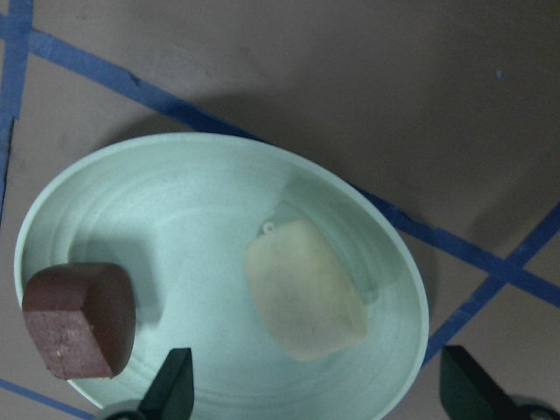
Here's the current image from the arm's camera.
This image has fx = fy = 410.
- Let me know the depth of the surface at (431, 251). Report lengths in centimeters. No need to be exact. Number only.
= 19
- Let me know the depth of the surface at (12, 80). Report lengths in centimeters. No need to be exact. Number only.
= 18
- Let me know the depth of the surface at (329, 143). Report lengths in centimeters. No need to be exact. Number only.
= 17
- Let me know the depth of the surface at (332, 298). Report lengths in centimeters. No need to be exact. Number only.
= 18
